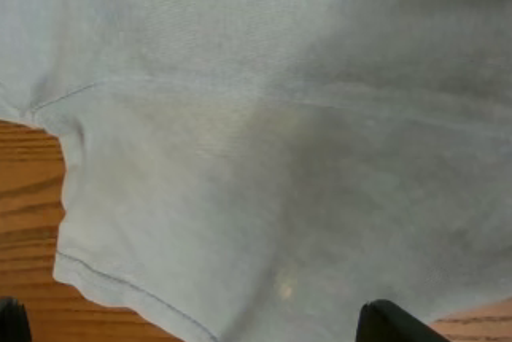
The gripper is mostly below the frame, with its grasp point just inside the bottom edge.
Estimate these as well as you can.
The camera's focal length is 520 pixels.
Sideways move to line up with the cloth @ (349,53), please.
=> 4.8 cm to the right.
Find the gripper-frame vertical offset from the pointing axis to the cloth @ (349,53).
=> 2.9 cm up.
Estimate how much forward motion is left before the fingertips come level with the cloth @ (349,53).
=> 8.3 cm.
